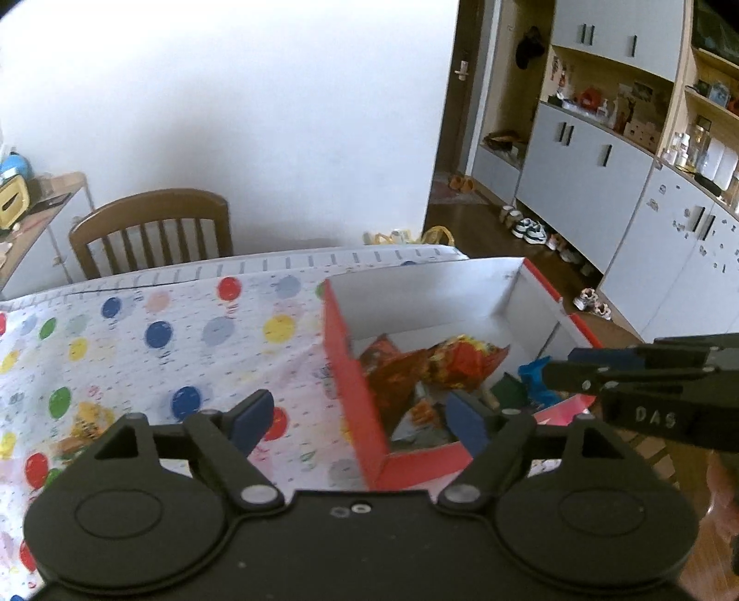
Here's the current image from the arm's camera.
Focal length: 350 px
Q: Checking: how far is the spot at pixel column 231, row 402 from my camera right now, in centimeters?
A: Around 35.9 cm.
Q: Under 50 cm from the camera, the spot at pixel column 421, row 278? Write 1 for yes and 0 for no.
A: 1
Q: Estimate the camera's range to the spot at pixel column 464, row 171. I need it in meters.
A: 2.799 m from the camera.
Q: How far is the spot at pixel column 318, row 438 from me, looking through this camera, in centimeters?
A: Depth: 33.9 cm.
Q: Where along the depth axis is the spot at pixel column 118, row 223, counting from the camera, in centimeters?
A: 67.4 cm.
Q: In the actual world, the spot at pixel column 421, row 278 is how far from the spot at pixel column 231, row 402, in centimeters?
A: Just about 26.4 cm.
